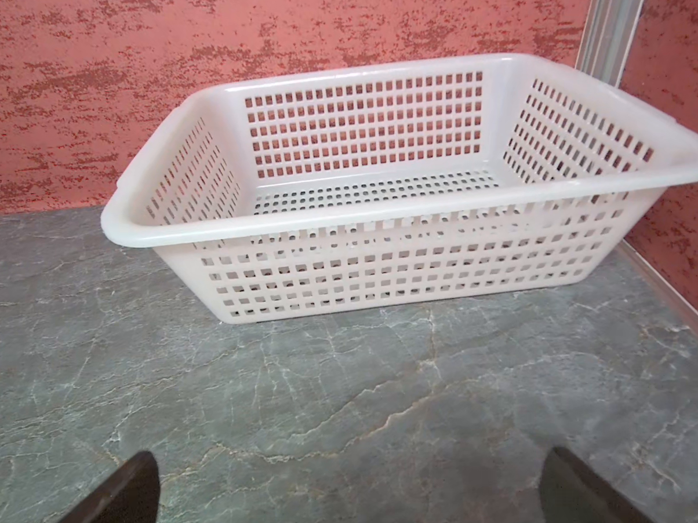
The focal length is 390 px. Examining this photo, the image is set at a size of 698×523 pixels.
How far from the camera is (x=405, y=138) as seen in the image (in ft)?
1.376

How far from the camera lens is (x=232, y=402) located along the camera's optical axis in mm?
243

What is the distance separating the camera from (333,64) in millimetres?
401

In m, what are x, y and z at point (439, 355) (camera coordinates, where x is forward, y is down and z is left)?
(0.258, 0.057, -0.059)

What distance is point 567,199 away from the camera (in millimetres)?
213

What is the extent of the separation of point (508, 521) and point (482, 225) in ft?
0.450

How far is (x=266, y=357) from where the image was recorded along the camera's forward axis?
10.54 inches

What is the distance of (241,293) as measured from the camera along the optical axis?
250 millimetres

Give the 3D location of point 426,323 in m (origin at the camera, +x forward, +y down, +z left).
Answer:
(0.280, 0.041, -0.055)

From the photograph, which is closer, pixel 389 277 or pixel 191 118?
pixel 389 277

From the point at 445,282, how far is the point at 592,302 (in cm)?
11.1

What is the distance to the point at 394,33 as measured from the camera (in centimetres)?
38.8

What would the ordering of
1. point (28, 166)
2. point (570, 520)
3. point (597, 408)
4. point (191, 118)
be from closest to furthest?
point (570, 520), point (597, 408), point (191, 118), point (28, 166)

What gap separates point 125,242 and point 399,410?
17.2 centimetres

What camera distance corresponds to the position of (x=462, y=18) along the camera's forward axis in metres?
0.384

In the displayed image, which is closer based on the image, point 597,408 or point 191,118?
point 597,408

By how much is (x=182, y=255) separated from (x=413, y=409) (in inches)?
6.12

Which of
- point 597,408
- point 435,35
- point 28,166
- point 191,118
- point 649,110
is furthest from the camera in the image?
point 28,166

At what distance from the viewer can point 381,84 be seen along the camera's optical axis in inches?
15.63

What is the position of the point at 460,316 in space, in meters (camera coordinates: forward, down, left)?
(0.283, 0.037, -0.080)

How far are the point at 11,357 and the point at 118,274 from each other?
94 mm

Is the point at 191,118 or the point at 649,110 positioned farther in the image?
the point at 191,118

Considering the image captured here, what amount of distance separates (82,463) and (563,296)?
0.325m
